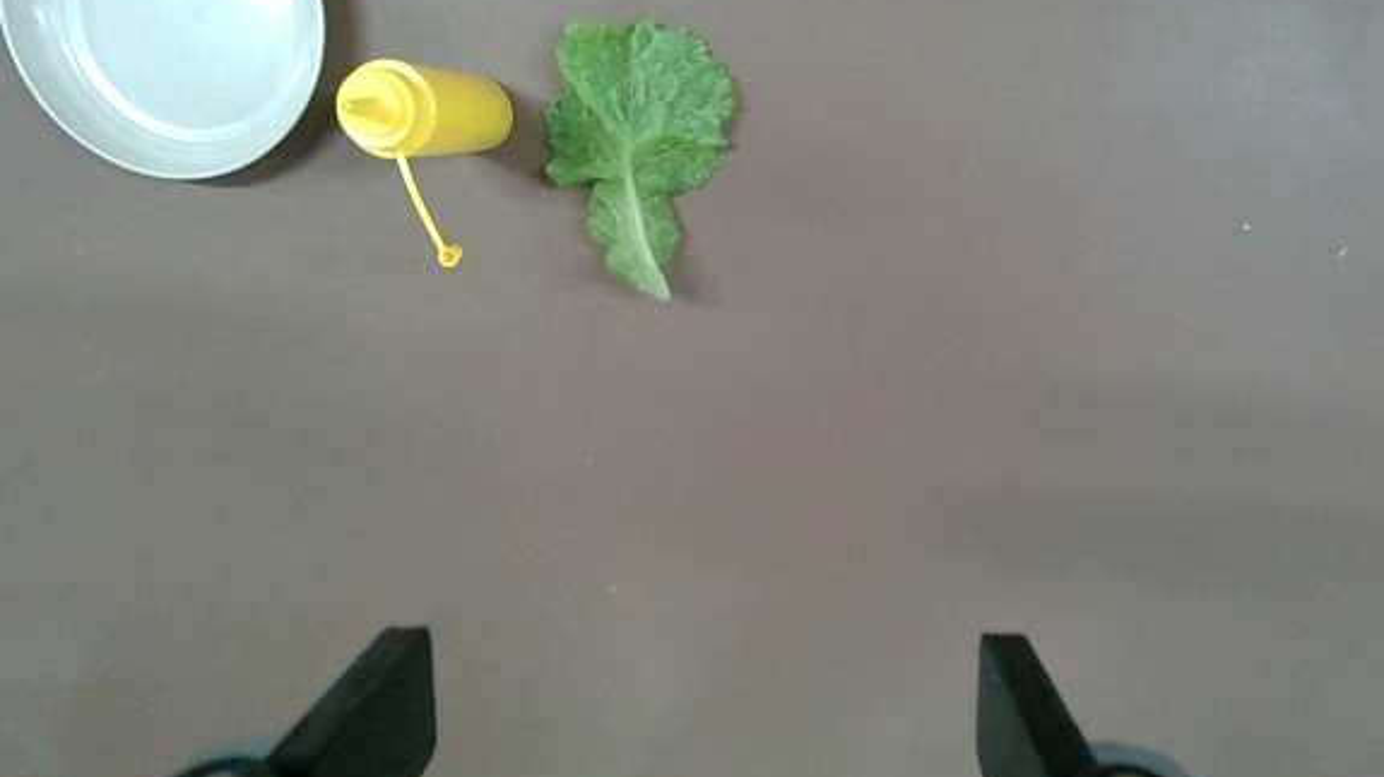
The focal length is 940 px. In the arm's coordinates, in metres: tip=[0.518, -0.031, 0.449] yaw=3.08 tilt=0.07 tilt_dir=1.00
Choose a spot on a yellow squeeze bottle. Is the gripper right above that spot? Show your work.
Yellow squeeze bottle: pixel (403, 109)
Going straight down, the gripper lands at: (777, 284)
Gap right in the image ≈ -0.175 m
Gap up in the image ≈ 0.108 m
Image right, in the arm's axes = (cos(yaw), sin(yaw)) = (cos(3.08), sin(3.08)) = (-0.998, 0.062)
Image up, in the arm's axes = (-sin(yaw), cos(yaw)) = (-0.062, -0.998)
Move = gap right × image right + gap up × image up = -0.175 × (-0.998, 0.062) + 0.108 × (-0.062, -0.998) = (0.168, -0.119) m
New position = tip + move = (0.518, -0.031) + (0.168, -0.119) = (0.686, -0.150) m
Distance to move = √(0.168² + (-0.119)²) = 0.206 m
Lined up (within 0.02 m)? 0.206 ≥ 0.02, so no
